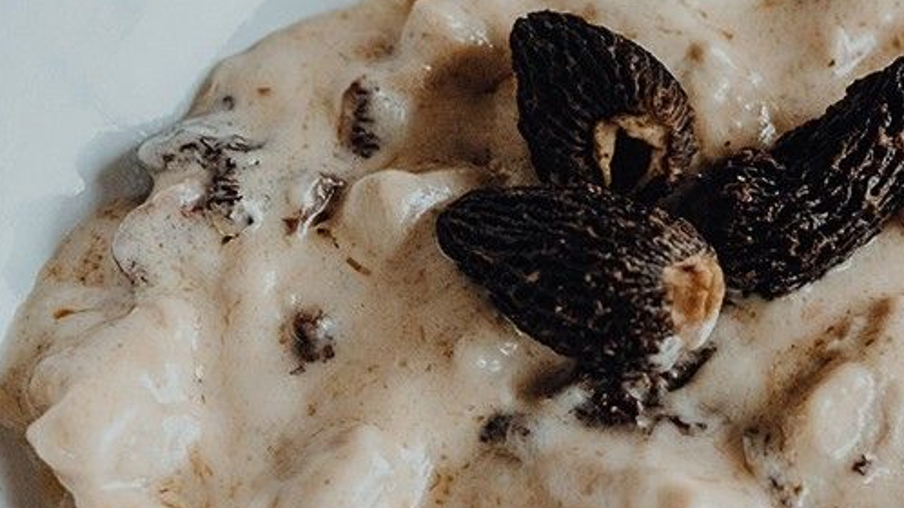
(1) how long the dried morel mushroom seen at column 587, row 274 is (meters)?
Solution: 0.039 m
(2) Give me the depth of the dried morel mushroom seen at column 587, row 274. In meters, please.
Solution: 0.472 m
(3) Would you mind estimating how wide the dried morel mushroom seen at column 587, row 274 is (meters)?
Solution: 0.022 m
